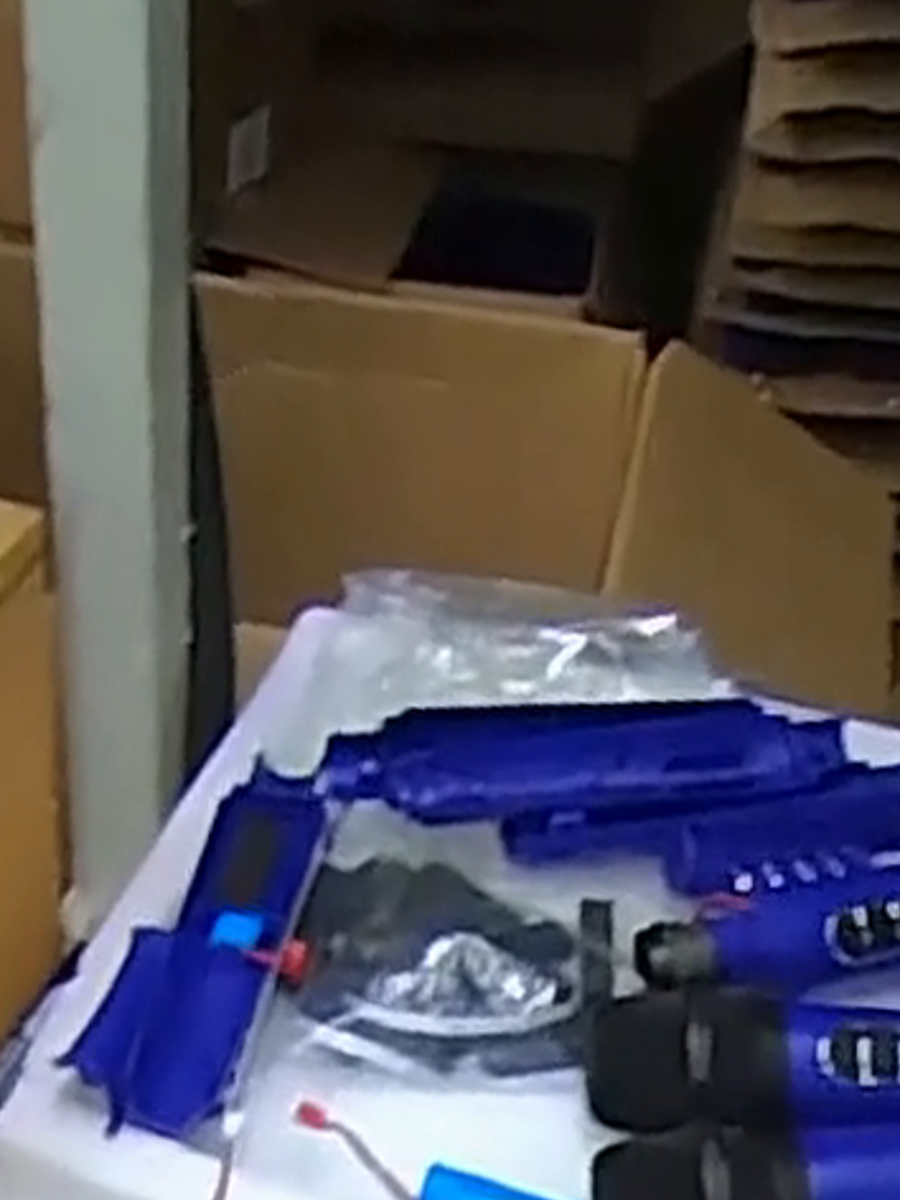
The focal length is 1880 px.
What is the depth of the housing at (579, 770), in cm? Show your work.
Endpoints: (314, 773), (843, 750)
Real span: about 19.6 cm
Span in the image = sqrt((843 - 314)^2 + (773 - 750)^2) = 529 px
Depth = focal length * real span / span in the image = 1880 * 19.6 / 529 = 69.7 cm
